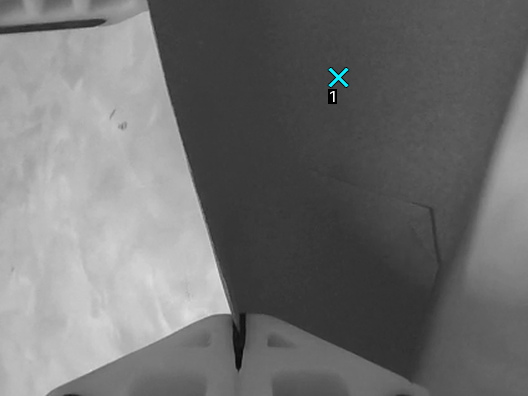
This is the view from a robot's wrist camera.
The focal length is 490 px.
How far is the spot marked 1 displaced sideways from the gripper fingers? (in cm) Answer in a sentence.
Taken left-right from the claw, the spot marked 1 is located 2 cm right.
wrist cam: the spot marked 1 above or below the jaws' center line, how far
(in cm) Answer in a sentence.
In the gripper's frame, the spot marked 1 sits relative to its pointing line, up or down, at 4 cm up.
